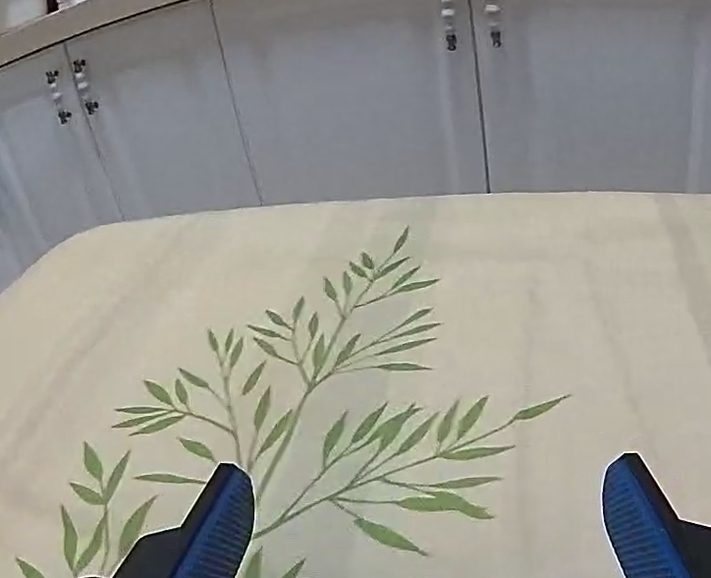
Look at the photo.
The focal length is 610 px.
### Distance of the surface at (202, 130) from the lens in centimeters? Roughly is fine.
109 cm.

### Depth order question: does the surface at (120, 119) come after the surface at (408, 436) going away from the camera?
Yes.

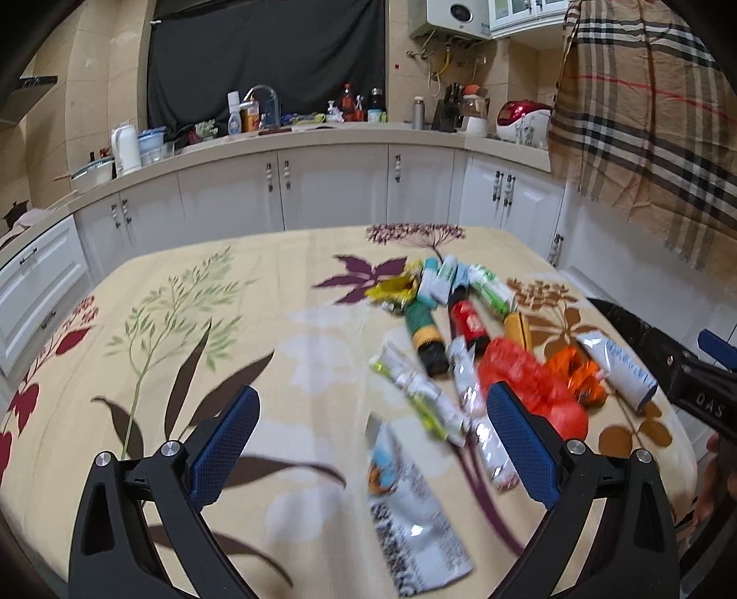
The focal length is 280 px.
### Distance of the surface at (342, 209) from the lens in centimeters? Roughly is fine.
112 cm.

### Depth order question: does the surface at (459, 497) come after the surface at (470, 376) going away from the camera?
No.

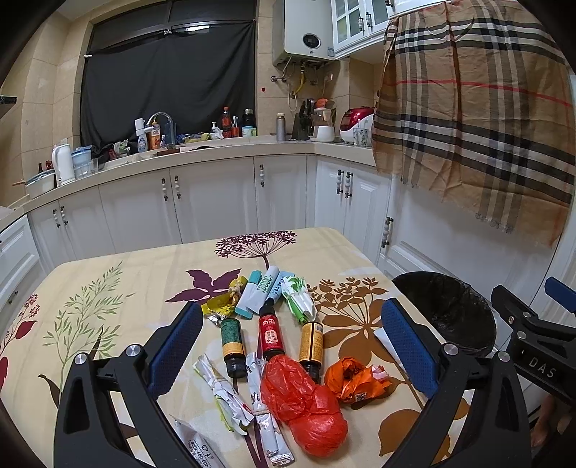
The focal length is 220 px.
### Distance of the surface at (322, 115) from the lens in centimeters? Roughly is fine.
123 cm.

### Depth order question: does the surface at (221, 116) come after the surface at (243, 177) going away from the camera?
Yes.

